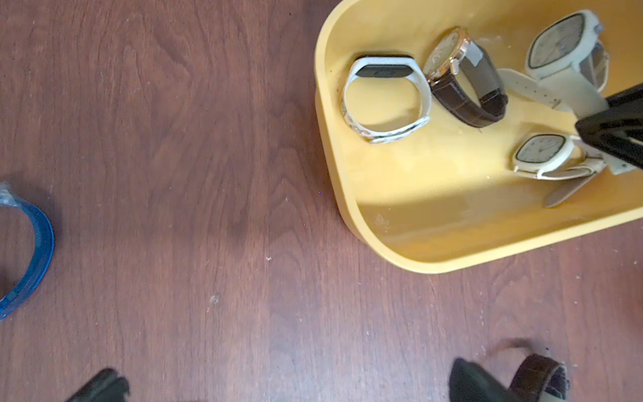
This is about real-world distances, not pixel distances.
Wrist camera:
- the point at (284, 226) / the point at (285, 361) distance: 8.6cm
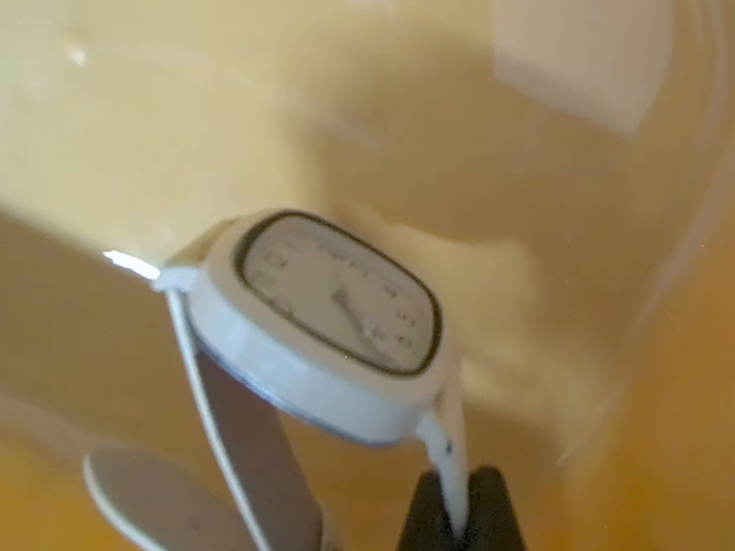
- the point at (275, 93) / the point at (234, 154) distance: 1.3cm
